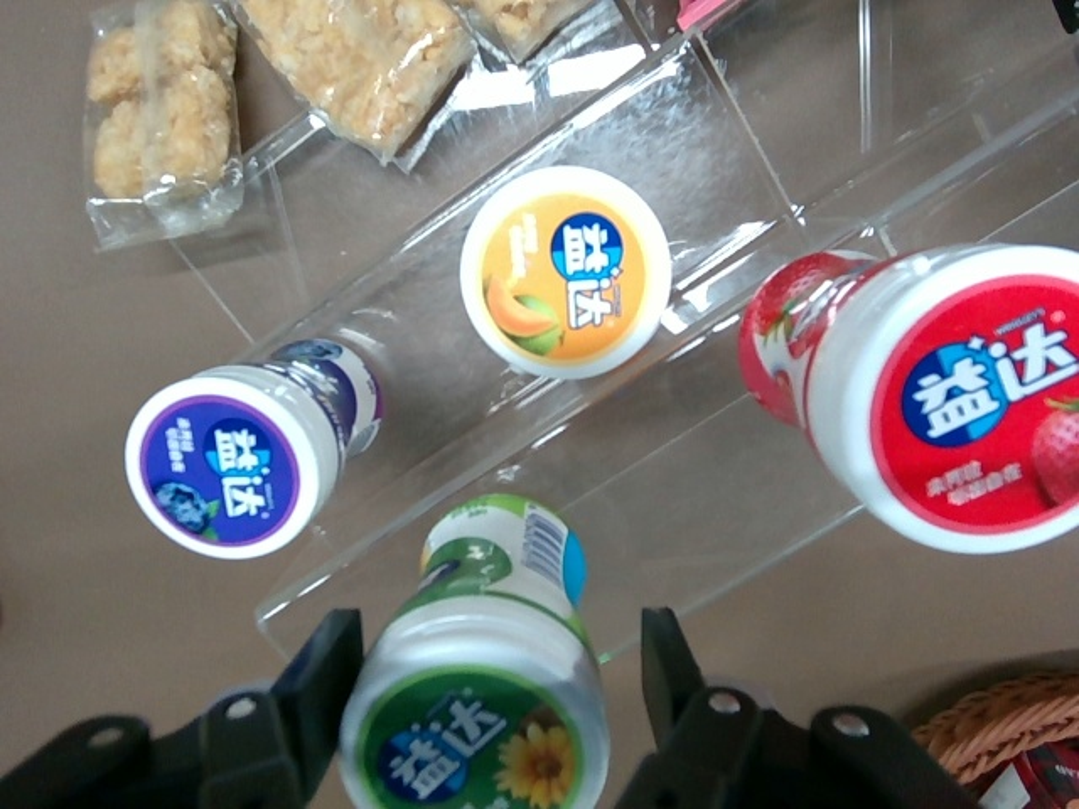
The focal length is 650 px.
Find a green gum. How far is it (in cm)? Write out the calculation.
Position in the image: (488, 696)
Endpoints: (371, 651), (592, 651)
Apparent span = 592 − 371 = 221 px
Real span ≈ 4.5 cm
Depth = focal length × real span ÷ apparent span = 650 × 4.5 ÷ 221 = 13.2 cm
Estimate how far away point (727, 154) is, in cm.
31.5
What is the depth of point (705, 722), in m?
0.098
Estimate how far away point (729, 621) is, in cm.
37.8
